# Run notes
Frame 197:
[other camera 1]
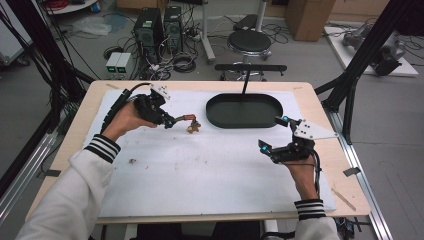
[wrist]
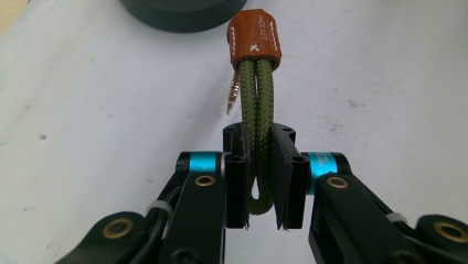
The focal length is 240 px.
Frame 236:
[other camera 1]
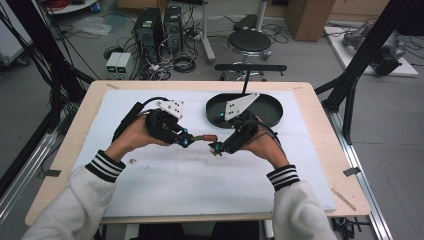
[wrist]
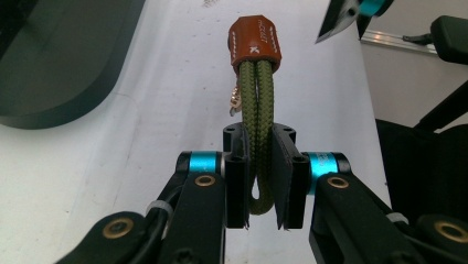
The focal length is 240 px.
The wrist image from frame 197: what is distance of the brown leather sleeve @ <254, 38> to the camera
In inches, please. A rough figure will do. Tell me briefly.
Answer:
Estimated at 4 inches.
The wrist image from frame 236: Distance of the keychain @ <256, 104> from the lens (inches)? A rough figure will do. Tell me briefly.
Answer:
Estimated at 4 inches.
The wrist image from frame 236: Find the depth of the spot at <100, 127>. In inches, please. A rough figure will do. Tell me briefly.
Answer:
Looks like 10 inches.
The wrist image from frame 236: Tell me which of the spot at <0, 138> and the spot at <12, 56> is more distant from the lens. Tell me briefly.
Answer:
It's the spot at <12, 56>.
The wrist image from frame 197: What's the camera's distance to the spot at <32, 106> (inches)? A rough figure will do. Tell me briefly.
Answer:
Estimated at 8 inches.
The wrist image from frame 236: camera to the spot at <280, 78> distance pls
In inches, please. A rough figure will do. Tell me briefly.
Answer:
Its depth is about 11 inches.
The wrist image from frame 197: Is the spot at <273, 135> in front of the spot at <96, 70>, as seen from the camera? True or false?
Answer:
true
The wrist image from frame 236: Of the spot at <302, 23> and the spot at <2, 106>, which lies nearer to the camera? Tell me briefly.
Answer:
The spot at <2, 106> sits closer.
